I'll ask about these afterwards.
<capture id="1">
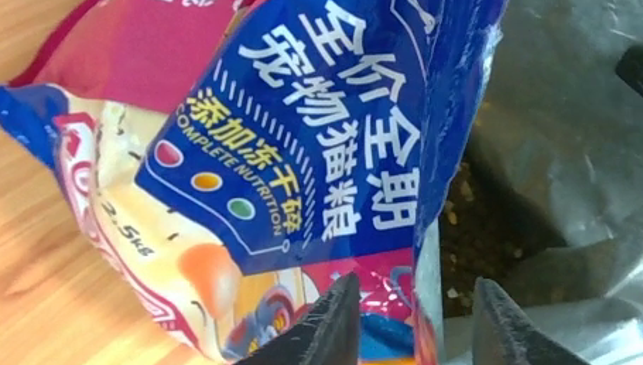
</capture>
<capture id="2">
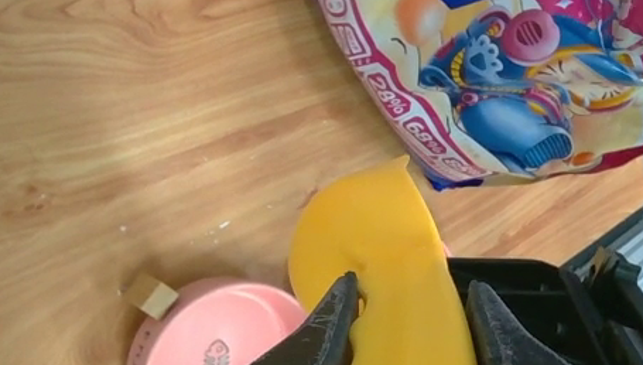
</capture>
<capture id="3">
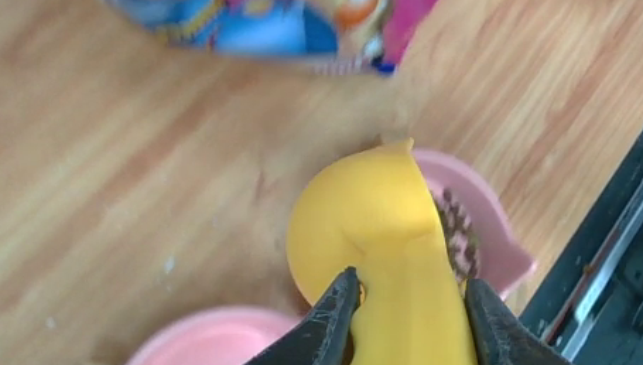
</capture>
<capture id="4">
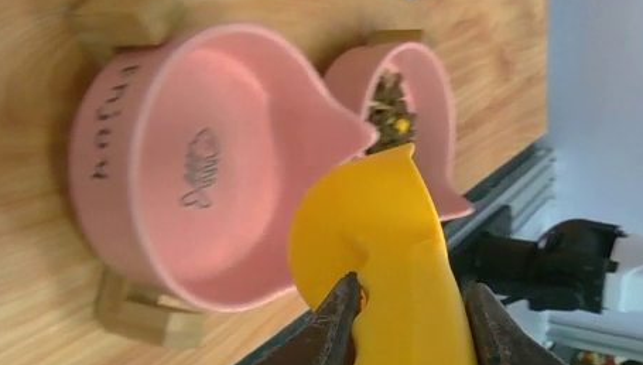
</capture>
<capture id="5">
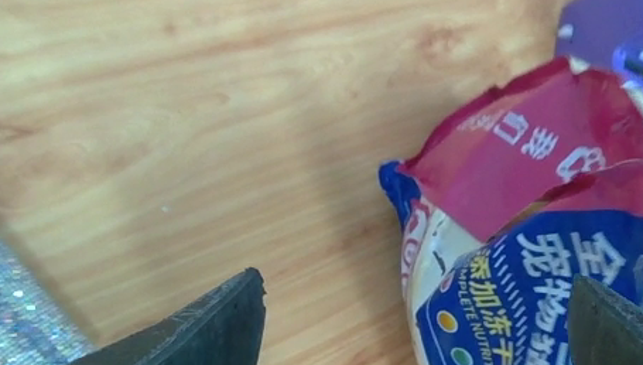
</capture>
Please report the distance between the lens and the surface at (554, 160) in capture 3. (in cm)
The z-distance from the camera to the surface at (554, 160) in capture 3 is 47.8 centimetres.
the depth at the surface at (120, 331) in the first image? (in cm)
The range from the camera to the surface at (120, 331) in the first image is 38.4 centimetres.
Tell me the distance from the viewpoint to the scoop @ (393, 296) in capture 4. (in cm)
Seen from the camera, the scoop @ (393, 296) in capture 4 lies at a depth of 12.4 centimetres.
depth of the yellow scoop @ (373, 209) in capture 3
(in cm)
By my estimate, the yellow scoop @ (373, 209) in capture 3 is 16.9 centimetres from the camera.
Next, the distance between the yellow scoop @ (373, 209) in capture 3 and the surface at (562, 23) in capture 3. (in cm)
Between the yellow scoop @ (373, 209) in capture 3 and the surface at (562, 23) in capture 3, the distance is 41.7 centimetres.
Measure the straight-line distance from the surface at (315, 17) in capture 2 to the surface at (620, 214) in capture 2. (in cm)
The surface at (315, 17) in capture 2 and the surface at (620, 214) in capture 2 sit about 50.6 centimetres from each other.
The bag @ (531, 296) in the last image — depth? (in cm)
The bag @ (531, 296) in the last image is at a depth of 21.4 centimetres.
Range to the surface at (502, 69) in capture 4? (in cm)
From the lens, the surface at (502, 69) in capture 4 is about 66.4 centimetres away.
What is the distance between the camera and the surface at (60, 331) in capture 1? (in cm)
The range from the camera to the surface at (60, 331) in capture 1 is 37.0 centimetres.
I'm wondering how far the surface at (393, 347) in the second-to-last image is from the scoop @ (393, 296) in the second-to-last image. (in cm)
In the real scene, the scoop @ (393, 296) in the second-to-last image and the surface at (393, 347) in the second-to-last image are separated by 2.0 centimetres, point to point.
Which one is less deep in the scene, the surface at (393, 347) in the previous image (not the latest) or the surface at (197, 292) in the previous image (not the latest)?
In the comparison between the surface at (393, 347) in the previous image (not the latest) and the surface at (197, 292) in the previous image (not the latest), the closer to the camera is the surface at (393, 347) in the previous image (not the latest).
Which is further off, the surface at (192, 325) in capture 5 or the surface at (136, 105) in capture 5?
Seen from the camera, of the surface at (192, 325) in capture 5 and the surface at (136, 105) in capture 5 the further one is the surface at (136, 105) in capture 5.
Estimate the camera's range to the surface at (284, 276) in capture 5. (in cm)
The estimated depth of the surface at (284, 276) in capture 5 from the camera is 38.6 centimetres.
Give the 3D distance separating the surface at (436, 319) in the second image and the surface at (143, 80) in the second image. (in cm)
The actual distance between the surface at (436, 319) in the second image and the surface at (143, 80) in the second image is close to 35.5 centimetres.
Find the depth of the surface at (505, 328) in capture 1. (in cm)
The picture puts the surface at (505, 328) in capture 1 at a depth of 10.9 centimetres.
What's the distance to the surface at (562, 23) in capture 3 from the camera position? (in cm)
Looking through the camera, the surface at (562, 23) in capture 3 is about 50.9 centimetres away.
